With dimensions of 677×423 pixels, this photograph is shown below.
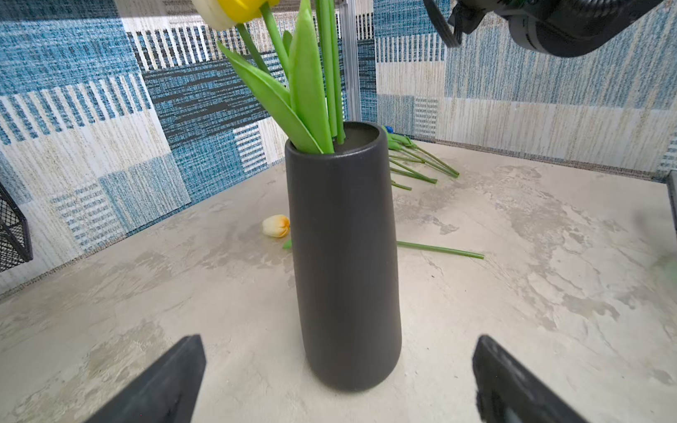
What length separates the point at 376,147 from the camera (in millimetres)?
171

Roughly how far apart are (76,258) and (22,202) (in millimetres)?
116

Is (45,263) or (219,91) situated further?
(219,91)

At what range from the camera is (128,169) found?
52.1 centimetres

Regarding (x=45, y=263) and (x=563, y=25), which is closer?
(x=563, y=25)

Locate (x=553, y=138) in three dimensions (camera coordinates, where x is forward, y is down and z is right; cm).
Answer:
(60.8, -15.1, 47.1)

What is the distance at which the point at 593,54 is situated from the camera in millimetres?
506

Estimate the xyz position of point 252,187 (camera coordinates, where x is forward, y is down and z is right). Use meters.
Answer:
(0.628, -0.052, -0.195)

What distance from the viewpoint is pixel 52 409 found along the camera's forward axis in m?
0.282

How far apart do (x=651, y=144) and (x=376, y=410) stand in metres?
0.668

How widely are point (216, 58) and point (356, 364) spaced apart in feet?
2.004

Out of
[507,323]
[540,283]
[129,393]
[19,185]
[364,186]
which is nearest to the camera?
[129,393]

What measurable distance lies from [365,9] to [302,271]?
0.791m

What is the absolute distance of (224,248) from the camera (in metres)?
0.461

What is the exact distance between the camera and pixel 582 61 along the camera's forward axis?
522 mm

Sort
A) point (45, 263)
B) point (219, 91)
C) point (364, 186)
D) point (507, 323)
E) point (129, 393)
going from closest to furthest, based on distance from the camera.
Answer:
point (129, 393) → point (364, 186) → point (507, 323) → point (45, 263) → point (219, 91)

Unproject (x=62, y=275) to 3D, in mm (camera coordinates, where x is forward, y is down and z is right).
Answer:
(446, 94, -441)

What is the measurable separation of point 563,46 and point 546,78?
18.64 inches

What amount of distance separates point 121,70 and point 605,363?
75.0 centimetres

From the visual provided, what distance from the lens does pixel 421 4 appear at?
655 millimetres

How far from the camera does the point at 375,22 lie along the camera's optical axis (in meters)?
0.751

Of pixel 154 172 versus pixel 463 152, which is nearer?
pixel 154 172

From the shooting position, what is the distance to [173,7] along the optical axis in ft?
1.620
